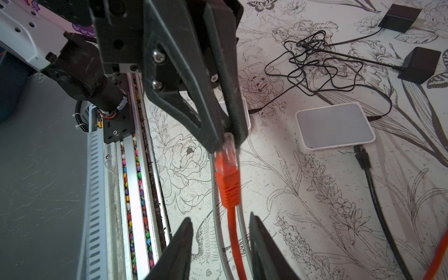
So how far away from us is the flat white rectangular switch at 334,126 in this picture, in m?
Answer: Close to 0.256 m.
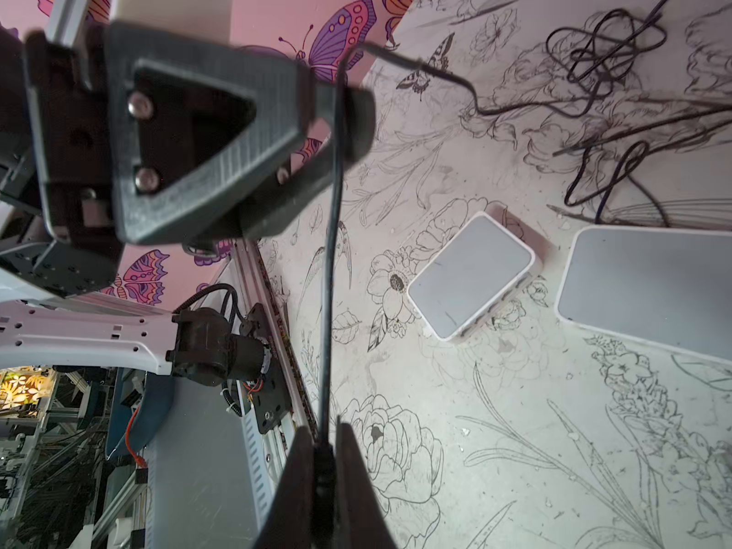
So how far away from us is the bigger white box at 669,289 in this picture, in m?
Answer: Close to 0.185 m.
